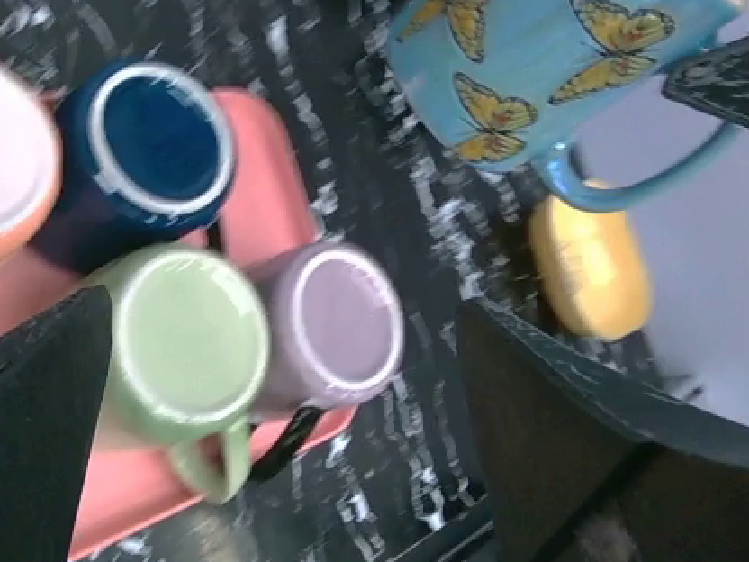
<question>Reading the image from left to right, which do you come to first, the green mug at (x=191, y=330) or the mauve mug at (x=332, y=299)?</question>
<answer>the green mug</answer>
<question>From the camera's view, which side of the mauve mug at (x=332, y=299) should you push, right or left, to slide it toward the green mug at (x=191, y=330)?</question>
<answer>right</answer>
